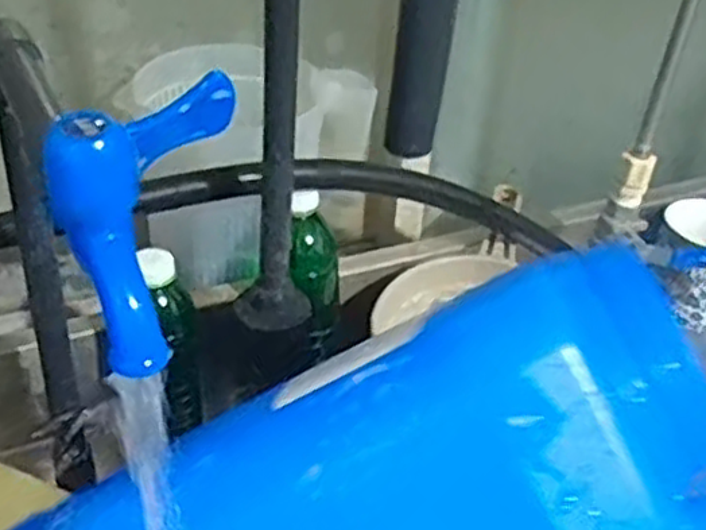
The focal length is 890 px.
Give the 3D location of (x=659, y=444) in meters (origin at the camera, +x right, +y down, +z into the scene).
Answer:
(0.129, 0.076, 0.372)

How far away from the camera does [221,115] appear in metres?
0.313

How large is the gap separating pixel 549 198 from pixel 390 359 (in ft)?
1.997

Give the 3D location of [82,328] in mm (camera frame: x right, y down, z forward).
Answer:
(-204, 48, 666)

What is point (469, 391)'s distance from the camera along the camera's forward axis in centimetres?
35.7

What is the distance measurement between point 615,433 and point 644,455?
0.061 feet

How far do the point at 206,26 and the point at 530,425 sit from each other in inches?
19.28

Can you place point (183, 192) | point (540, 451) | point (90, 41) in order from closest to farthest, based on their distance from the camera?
1. point (540, 451)
2. point (183, 192)
3. point (90, 41)

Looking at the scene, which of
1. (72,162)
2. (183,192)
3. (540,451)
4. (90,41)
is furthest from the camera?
(90,41)

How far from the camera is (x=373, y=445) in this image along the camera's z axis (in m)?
0.362

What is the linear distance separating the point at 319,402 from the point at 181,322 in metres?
0.288

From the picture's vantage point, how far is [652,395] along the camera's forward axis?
1.198 feet

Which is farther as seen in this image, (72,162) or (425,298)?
(425,298)

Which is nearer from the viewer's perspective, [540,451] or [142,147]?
[142,147]

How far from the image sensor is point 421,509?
1.176 ft

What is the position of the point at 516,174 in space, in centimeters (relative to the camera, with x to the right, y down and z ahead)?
(16.7, -9.2, 90.7)

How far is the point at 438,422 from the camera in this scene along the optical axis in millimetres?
358

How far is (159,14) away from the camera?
2.324 feet

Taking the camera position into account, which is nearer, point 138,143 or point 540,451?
point 138,143

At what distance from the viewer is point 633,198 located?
72.7 cm

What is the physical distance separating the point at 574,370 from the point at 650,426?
0.041 m

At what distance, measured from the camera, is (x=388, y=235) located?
34.25 inches

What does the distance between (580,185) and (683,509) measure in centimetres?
58.8
